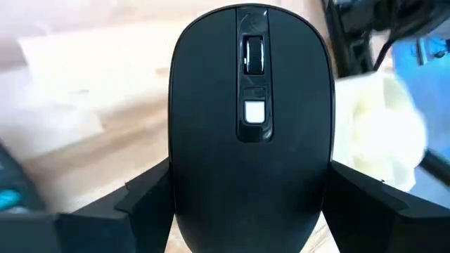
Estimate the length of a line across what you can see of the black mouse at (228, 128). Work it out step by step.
Physical size: about 6.2 cm
Opposite edges: (169, 128), (332, 128)
Size in pixels = 332 - 169 = 163 px
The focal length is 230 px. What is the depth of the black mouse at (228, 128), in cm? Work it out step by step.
Distance from the camera = focal length * physical size / size in pixels = 230 * 6.2 / 163 = 8.7 cm
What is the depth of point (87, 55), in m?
0.195
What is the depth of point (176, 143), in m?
0.087
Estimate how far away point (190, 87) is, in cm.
8.5
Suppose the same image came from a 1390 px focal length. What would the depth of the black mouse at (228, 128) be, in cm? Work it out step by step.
Distance from the camera = focal length * physical size / size in pixels = 1390 * 6.2 / 163 = 52.9 cm
